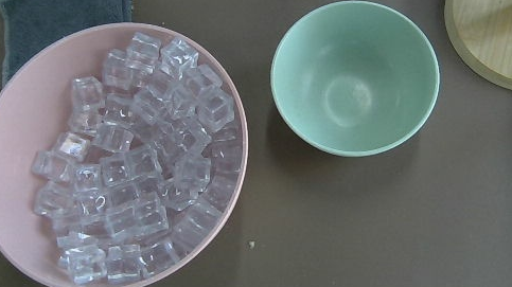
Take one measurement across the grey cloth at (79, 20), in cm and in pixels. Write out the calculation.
Actual span ≈ 12.9 cm
Edges: (4, 32), (131, 12)
Apparent span = √((131 - 4)² + (32 - 12)²) = 129 px
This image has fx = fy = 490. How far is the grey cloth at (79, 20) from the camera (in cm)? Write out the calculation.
Depth = focal length · actual span / apparent span = 490 · 12.9 / 129 = 49.0 cm
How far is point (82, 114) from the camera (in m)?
0.410
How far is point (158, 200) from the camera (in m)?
0.381
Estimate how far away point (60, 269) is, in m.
0.352
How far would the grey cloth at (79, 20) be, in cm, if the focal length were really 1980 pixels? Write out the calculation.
Depth = focal length · actual span / apparent span = 1980 · 12.9 / 129 = 198.0 cm
